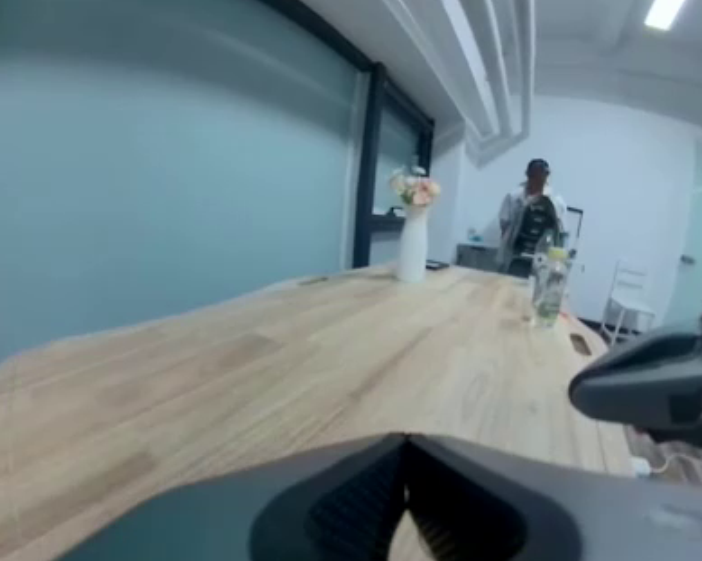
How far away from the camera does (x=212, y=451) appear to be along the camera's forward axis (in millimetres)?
202

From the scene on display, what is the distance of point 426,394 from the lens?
0.959 ft

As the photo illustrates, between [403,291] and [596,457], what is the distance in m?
0.612

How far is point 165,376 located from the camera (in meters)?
0.309

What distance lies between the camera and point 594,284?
7.577 ft

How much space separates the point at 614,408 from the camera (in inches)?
3.79

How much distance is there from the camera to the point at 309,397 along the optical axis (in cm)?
28.7

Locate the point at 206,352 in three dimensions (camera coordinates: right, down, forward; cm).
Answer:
(-21.5, 10.2, 37.8)

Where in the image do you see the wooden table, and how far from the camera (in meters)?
[273,376], 0.327 meters

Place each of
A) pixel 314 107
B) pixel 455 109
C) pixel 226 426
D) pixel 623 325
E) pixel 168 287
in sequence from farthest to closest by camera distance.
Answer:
pixel 623 325 > pixel 455 109 > pixel 314 107 > pixel 168 287 > pixel 226 426

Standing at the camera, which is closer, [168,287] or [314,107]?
[168,287]

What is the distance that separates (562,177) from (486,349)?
10.246ft

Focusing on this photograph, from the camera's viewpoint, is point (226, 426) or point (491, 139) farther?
point (491, 139)

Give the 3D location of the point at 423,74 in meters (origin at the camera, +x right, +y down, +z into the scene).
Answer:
(0.368, -1.188, 1.328)

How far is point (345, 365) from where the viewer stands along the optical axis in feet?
1.179

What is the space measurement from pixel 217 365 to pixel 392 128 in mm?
1853

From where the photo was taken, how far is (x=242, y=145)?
2.896ft

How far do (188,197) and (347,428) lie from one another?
0.815 meters
